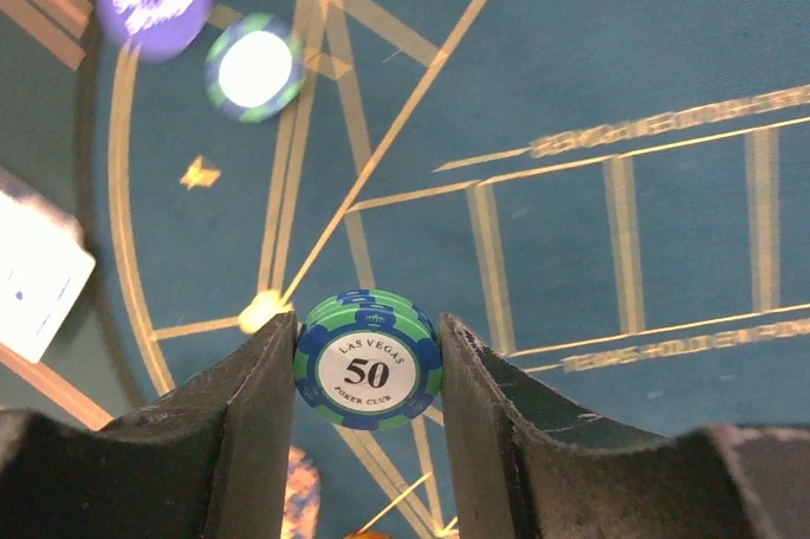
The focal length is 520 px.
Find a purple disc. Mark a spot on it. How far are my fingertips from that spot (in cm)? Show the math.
Where the fingertips would meet: pixel (367, 353), depth ~ 14.8 cm
Purple disc: pixel (153, 4), depth ~ 22.4 cm
Forward = object depth - fingertip depth = 22.4 - 14.8 = 7.6 cm
Right of the fingertips ~ -9.5 cm
Down from the fingertips ~ -14.0 cm
Straight-line distance = sqrt(forward**2 + right**2 + down**2) = sqrt(7.6**2 + (-9.5)**2 + (-14.0)**2) = 18.5 cm
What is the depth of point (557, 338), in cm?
25.6
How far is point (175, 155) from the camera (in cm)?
24.5
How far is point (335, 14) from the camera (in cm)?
22.5
